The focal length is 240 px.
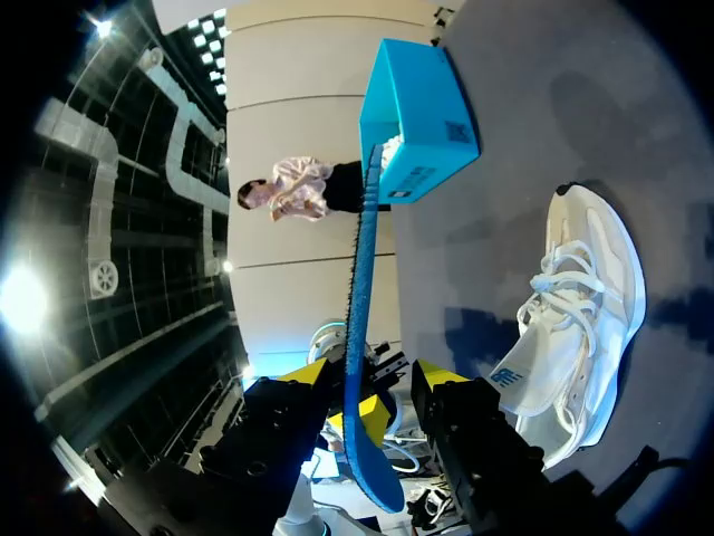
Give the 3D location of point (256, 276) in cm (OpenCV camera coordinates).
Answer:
(-96.5, 1.5, 177.2)

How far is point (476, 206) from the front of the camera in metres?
0.377

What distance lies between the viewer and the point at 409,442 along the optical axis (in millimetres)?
1855

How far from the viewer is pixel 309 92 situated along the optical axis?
1488 mm

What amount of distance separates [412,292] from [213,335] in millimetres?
5865

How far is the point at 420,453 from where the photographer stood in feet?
6.360

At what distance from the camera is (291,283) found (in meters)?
1.836

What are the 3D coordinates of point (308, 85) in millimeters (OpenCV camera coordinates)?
(-546, -1603, 1458)

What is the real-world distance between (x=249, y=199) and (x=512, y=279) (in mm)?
1574

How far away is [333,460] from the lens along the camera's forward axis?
59.96 inches

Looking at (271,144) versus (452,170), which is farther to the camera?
(271,144)

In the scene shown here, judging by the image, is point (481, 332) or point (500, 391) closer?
point (500, 391)

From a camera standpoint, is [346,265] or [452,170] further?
[346,265]

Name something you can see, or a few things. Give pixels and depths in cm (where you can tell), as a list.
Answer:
- insole [360,324]: 9.4 cm
- shoe [579,324]

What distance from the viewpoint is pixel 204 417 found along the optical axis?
3761mm

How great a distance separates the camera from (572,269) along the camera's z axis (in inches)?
5.50

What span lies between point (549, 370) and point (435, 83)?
1.525ft

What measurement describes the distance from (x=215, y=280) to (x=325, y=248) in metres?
4.818
